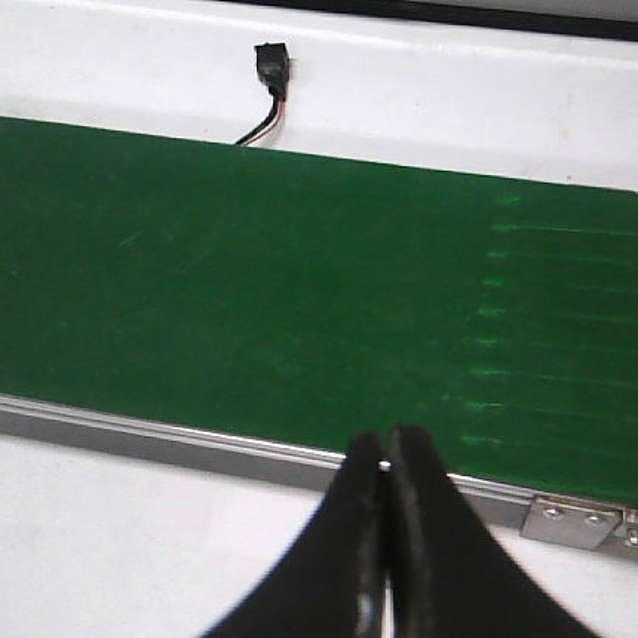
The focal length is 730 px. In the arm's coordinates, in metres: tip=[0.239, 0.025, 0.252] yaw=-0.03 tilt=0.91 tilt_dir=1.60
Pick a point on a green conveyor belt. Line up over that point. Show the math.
Green conveyor belt: pixel (603, 343)
Where the gripper would land: (443, 630)
Offset right in the image ≈ 0.073 m
Offset up in the image ≈ 0.107 m
Image right, in the arm's axes = (cos(yaw), sin(yaw)) = (cos(-0.03), sin(-0.03)) = (1.000, -0.030)
Image up, in the arm's axes = (-sin(yaw), cos(yaw)) = (0.030, 1.000)
Move = offset right × image right + offset up × image up = 0.073 × (1.000, -0.030) + 0.107 × (0.030, 1.000) = (0.076, 0.105) m
Target = tip + move = (0.239, 0.025) + (0.076, 0.105) = (0.315, 0.130) m
Length of the move = √(0.076² + 0.105²) = 0.130 m
Lined up already (within 0.02 m)? 0.130 ≥ 0.02, so no
